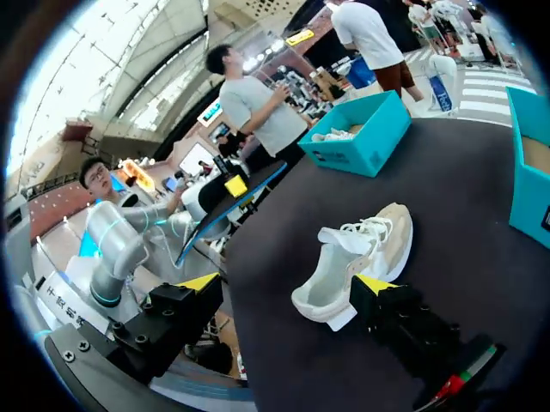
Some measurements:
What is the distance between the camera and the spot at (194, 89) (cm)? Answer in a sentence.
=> The spot at (194, 89) sits 516.3 cm from the camera.
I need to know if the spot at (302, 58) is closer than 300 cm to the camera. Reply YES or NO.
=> NO.
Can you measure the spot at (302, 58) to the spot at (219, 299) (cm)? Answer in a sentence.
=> The Euclidean distance from the spot at (302, 58) to the spot at (219, 299) measures 703.4 cm.
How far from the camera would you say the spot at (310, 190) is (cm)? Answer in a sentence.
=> The distance from the camera to the spot at (310, 190) comes out to 71.2 cm.
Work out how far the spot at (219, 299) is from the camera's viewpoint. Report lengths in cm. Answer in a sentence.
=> The estimated depth of the spot at (219, 299) from the camera is 10.3 cm.
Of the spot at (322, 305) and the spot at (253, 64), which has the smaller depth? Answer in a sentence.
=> Measured from the camera, the closer of the spot at (322, 305) and the spot at (253, 64) is the spot at (322, 305).
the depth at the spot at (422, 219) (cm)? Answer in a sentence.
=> The spot at (422, 219) is at a depth of 30.4 cm.
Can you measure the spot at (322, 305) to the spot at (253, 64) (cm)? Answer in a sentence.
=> The distance separating the spot at (322, 305) and the spot at (253, 64) is roughly 736.6 cm.
